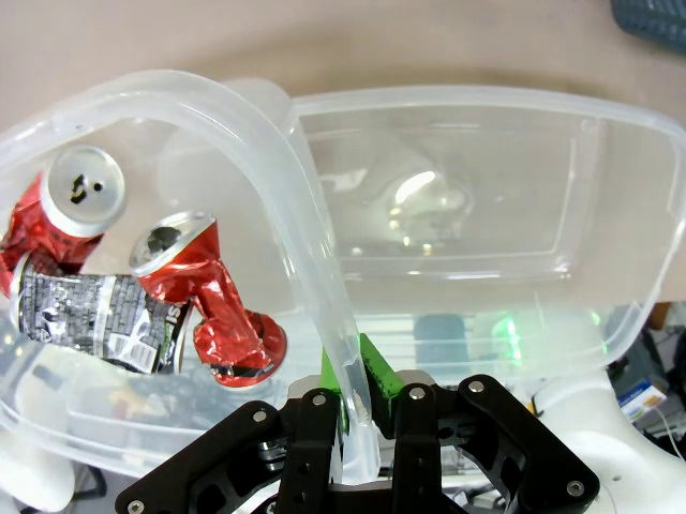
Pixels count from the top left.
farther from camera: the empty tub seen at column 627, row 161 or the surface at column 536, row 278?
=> The surface at column 536, row 278.
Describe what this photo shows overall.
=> A black gripper with coloured tips is grasping the rim of a clear plastic tub that has crushed drink cans in it. Another clear tub with nothing in it sits alongside. White robot parts and some clutter can be seen near the bottom of the view.
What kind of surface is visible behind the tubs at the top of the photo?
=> A plain beige surface
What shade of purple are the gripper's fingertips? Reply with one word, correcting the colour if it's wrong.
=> Green
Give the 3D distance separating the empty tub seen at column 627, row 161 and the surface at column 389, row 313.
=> ~266 millimeters.
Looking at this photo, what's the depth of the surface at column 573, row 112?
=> ~245 millimeters.
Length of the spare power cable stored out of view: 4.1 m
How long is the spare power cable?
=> 4.1 m
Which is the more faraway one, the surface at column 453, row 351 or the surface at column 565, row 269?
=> The surface at column 453, row 351.
